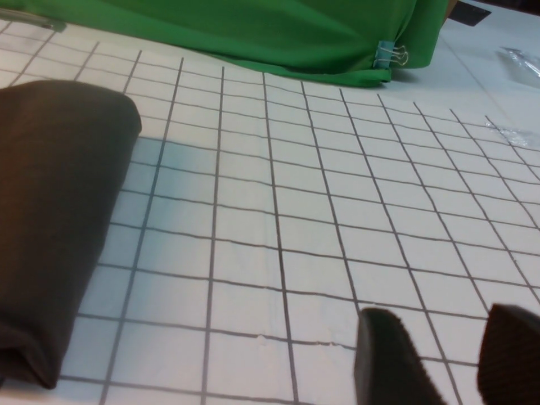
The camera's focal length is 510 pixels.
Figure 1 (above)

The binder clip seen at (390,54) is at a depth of 635 millimeters.
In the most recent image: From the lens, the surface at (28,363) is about 234 millimeters away.
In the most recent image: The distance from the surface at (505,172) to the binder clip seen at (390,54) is 203 millimeters.
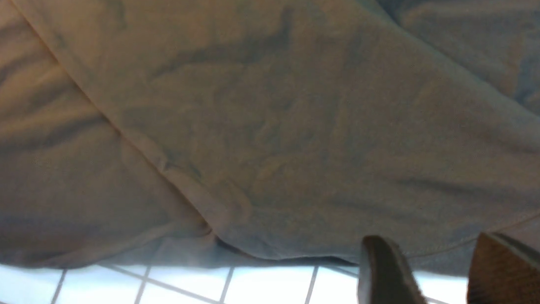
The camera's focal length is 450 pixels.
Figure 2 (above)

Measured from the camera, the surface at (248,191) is 281 millimeters away.
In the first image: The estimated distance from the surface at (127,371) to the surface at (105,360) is 13 millimeters.
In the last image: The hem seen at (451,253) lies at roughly 268 millimeters from the camera.
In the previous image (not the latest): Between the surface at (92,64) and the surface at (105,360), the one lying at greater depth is the surface at (92,64).
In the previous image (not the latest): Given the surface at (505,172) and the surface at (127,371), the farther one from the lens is the surface at (505,172).
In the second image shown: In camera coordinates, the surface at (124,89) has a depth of 299 millimeters.
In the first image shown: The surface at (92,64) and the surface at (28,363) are 391 millimeters apart.
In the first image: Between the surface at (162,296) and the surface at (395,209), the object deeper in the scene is the surface at (395,209).
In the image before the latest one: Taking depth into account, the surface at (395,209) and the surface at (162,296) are 222 millimeters apart.
